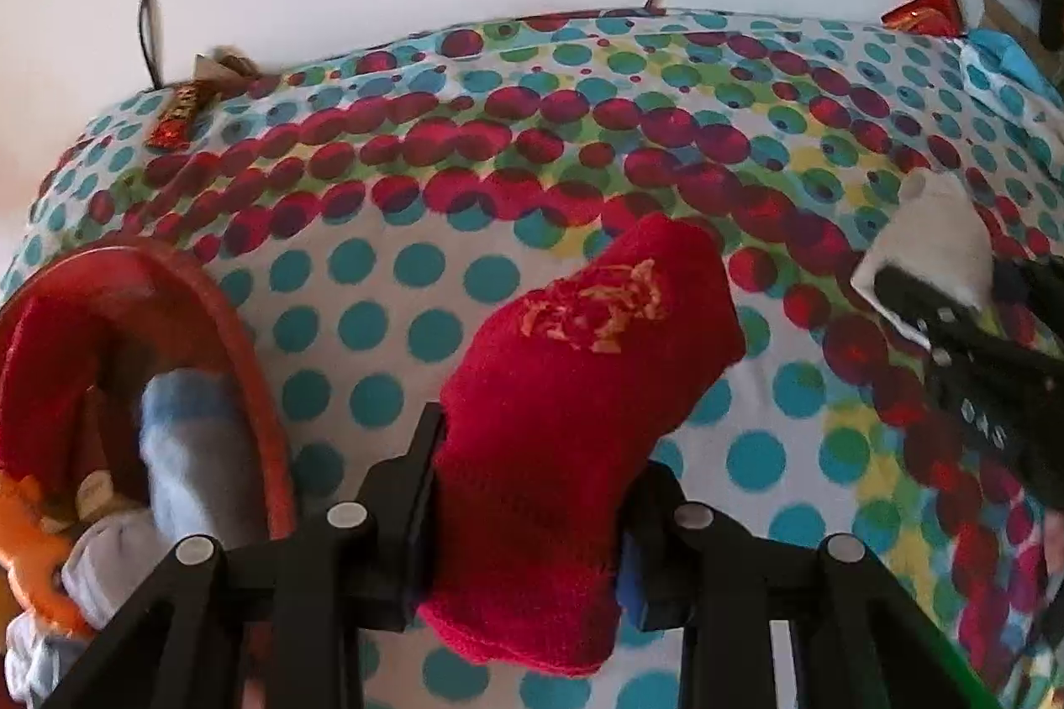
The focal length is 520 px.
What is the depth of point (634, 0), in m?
0.309
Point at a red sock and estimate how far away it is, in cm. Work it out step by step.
Location: (576, 375)
Edges: (446, 382), (641, 469)
Apparent span = √((641 − 446)² + (469 − 382)²) = 214 px
Physical span ≈ 3.8 cm
Depth = focal length × physical span / apparent span = 520 × 3.8 / 214 = 9.2 cm
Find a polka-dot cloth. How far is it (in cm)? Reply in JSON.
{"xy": [366, 202], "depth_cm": 25.1}
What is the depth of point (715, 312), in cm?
9.2
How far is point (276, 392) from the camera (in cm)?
20.5
